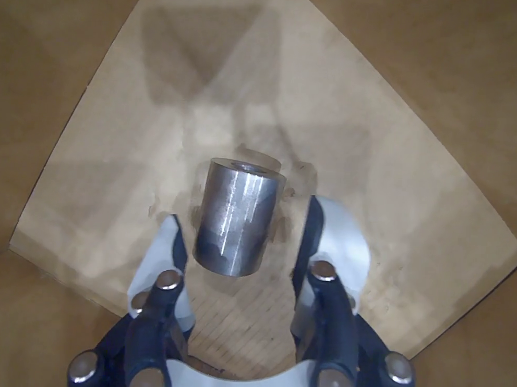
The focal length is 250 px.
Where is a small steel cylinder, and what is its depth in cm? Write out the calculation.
Pixel: (239, 215)
Edge pixels: (201, 203), (272, 222)
Span in pixels = sqrt((272 - 201)^2 + (222 - 203)^2) = 73 px
True span ≈ 3.1 cm
Depth = focal length * true span / span in pixels = 250 * 3.1 / 73 = 10.6 cm
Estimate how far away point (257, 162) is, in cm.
13.9
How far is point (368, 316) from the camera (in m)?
0.176
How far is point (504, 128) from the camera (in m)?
0.095
